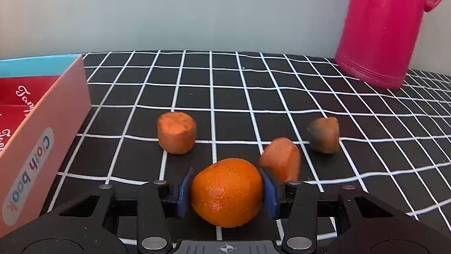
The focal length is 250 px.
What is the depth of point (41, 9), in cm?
32.6
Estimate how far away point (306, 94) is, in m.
0.285
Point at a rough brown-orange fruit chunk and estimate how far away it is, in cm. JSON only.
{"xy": [176, 127], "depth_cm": 18.2}
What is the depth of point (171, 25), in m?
0.379
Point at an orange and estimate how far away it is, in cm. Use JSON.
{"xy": [226, 192], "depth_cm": 11.4}
